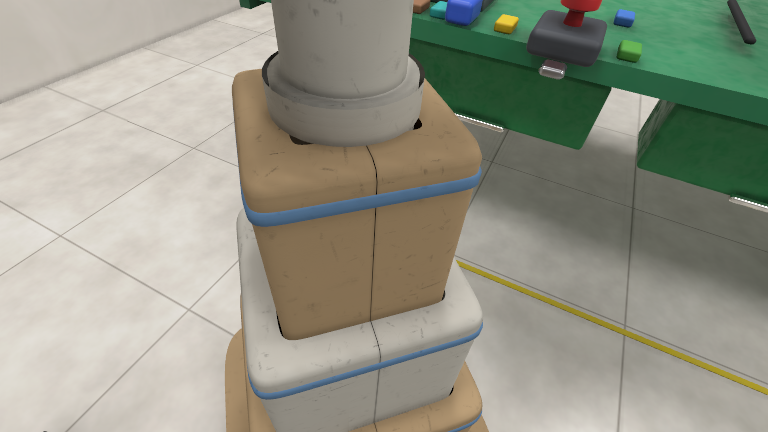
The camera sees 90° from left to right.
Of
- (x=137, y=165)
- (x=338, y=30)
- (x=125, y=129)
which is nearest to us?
(x=338, y=30)

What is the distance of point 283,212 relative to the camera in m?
0.262

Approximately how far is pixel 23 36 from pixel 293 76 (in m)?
2.447

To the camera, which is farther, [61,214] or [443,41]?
[61,214]

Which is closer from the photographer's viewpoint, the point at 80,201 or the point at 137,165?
the point at 80,201

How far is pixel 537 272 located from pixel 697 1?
90.2cm

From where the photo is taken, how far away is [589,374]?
107.9 cm

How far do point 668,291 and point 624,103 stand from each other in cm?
135.0

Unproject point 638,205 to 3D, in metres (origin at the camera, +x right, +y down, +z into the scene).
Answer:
(1.056, -0.044, 1.592)

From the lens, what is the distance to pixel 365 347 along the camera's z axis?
0.384 m

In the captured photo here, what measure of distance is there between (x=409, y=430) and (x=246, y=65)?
2.304 meters

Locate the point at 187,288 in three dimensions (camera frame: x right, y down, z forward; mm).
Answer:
(-618, 228, 1207)

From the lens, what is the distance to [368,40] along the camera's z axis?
0.796 feet

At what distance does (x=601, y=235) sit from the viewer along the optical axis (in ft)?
4.792

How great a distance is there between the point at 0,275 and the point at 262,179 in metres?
1.491

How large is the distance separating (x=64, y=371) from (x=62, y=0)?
194.1 centimetres

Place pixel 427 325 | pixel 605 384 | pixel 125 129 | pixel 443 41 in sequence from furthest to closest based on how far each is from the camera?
pixel 125 129 > pixel 605 384 > pixel 443 41 > pixel 427 325

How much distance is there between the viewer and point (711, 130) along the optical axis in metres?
0.827

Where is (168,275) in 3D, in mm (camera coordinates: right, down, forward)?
(-695, 192, 1237)

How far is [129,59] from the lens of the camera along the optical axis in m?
2.275

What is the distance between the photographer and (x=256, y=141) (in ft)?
0.910

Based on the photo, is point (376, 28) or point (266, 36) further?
point (266, 36)

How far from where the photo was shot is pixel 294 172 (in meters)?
0.256
